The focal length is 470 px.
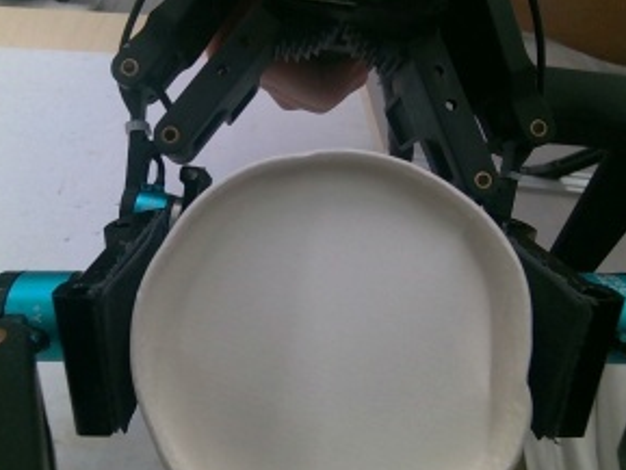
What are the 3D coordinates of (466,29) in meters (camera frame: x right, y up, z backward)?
(0.044, 0.059, -0.139)

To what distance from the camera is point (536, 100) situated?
0.136 m

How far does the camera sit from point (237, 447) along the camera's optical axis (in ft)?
0.254

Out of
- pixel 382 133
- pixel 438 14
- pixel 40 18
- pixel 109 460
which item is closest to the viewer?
pixel 438 14

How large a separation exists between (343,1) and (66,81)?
358 millimetres

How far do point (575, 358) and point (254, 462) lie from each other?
0.055m

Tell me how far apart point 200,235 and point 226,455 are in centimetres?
3.7

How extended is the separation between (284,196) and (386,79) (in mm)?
83

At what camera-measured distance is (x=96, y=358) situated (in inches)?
2.90

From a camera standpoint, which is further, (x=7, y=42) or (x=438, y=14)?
(x=7, y=42)

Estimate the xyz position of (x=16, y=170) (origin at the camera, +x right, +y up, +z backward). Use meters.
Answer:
(-0.216, 0.047, -0.323)

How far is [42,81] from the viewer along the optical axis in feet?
1.283

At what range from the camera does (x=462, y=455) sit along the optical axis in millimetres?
81

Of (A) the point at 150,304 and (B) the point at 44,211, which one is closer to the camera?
(A) the point at 150,304

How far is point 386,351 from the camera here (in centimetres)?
8.2

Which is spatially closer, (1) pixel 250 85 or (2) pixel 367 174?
(2) pixel 367 174

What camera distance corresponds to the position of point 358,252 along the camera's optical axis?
0.084 meters

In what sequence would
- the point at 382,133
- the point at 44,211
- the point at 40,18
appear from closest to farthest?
the point at 44,211 → the point at 382,133 → the point at 40,18

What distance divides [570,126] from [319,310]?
0.344 metres

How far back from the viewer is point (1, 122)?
1.153 ft

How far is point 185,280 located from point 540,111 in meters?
0.111

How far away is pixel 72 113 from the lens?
369 mm

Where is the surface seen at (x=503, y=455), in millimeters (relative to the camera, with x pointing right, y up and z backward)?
(32, -37, -81)
